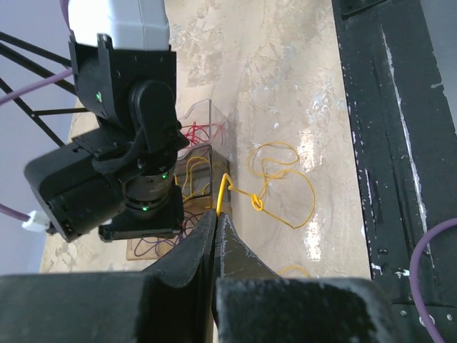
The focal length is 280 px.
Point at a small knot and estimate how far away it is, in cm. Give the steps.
Position in the image: (258, 204)
Edges: (250, 197), (263, 209)
Apparent size = √((263 − 250)² + (209 − 197)²) = 18 px
True size ≈ 2.6 cm
Depth = focal length × true size ÷ apparent size = 280 × 2.6 ÷ 18 = 40.4 cm
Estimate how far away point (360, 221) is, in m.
0.347
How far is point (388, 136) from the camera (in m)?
0.356
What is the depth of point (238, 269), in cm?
7.7
